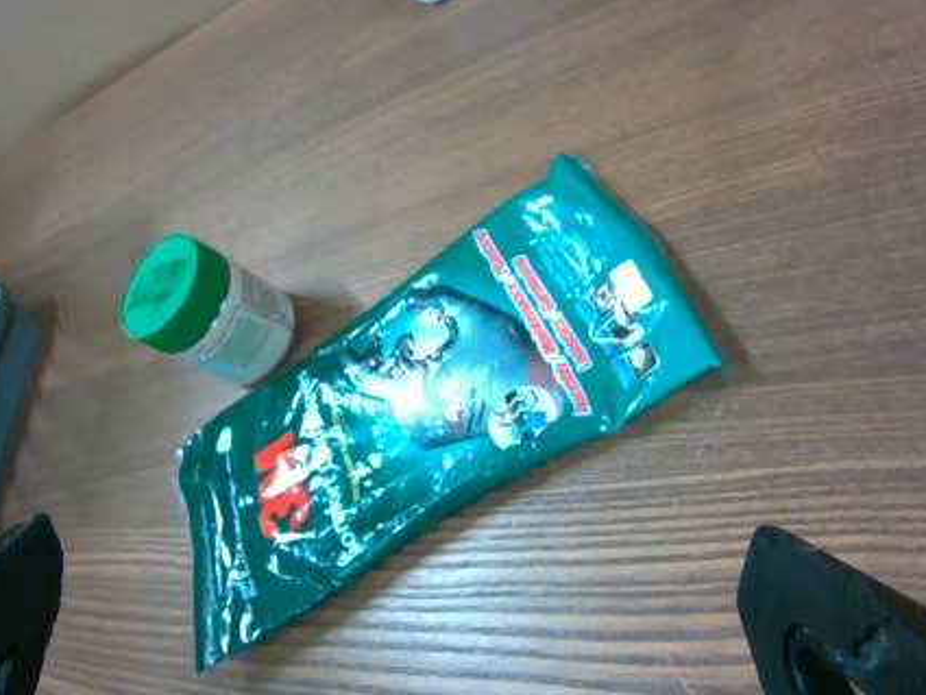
| lateral correction for the green lid | left |
| the green pouch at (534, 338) L-R distance from jaws | 60 millimeters right |
| the green pouch depth value | 321 millimeters |
| forward distance from the fingertips along the gripper's pointing direction to the green lid | 277 millimeters |
